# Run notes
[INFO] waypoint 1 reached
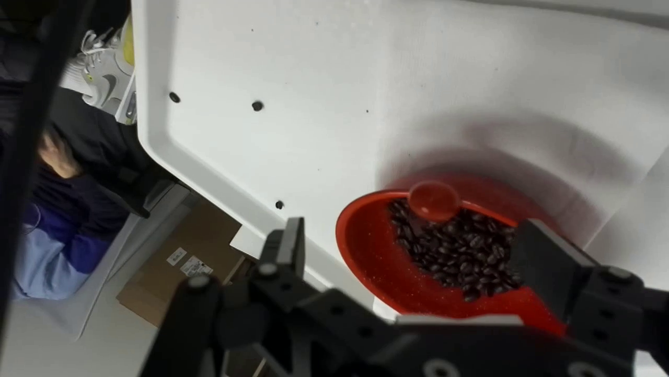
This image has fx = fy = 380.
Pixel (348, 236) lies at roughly 26.8 centimetres from the camera.
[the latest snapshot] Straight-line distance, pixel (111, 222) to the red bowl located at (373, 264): 118.5 centimetres.
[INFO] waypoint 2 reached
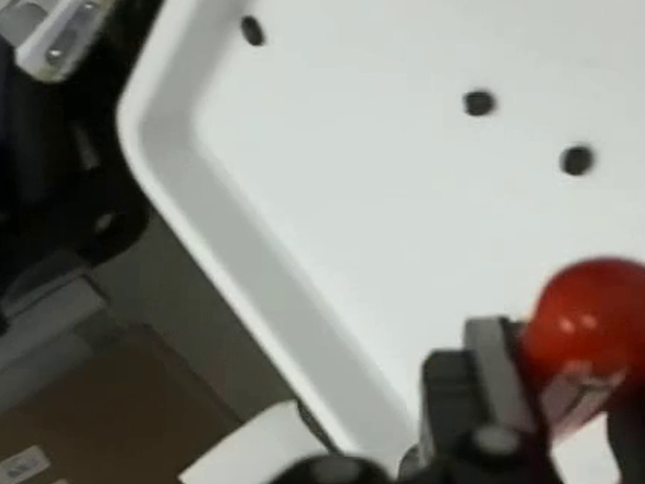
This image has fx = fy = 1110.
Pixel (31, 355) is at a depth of 209.8 centimetres.
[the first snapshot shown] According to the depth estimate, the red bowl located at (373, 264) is 29.8 centimetres from the camera.
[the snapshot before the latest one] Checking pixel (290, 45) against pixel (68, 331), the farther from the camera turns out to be pixel (68, 331).
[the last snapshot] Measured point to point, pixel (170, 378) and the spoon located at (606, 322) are 197.3 centimetres apart.
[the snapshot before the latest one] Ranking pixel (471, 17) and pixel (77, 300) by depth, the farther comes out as pixel (77, 300).
